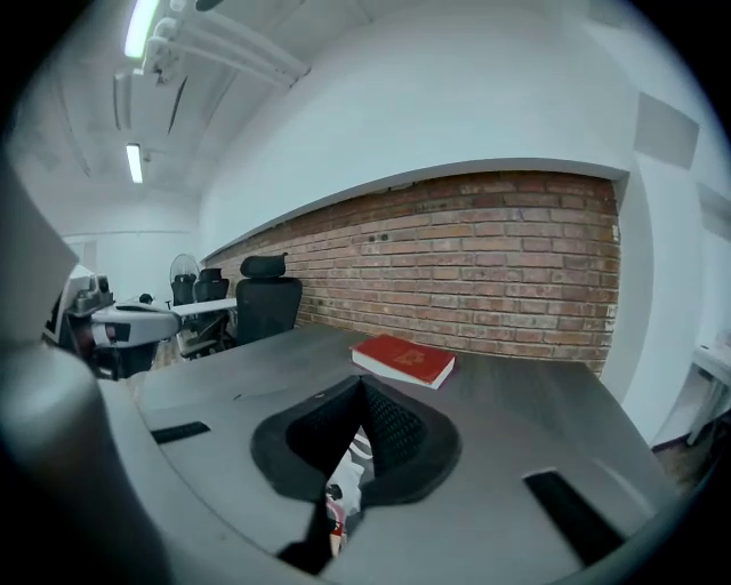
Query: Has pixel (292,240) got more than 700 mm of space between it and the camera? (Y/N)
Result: Y
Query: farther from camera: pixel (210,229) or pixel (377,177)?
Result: pixel (210,229)
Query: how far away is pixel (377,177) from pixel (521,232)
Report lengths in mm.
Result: 628 mm
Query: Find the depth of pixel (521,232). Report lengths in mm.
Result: 513 mm
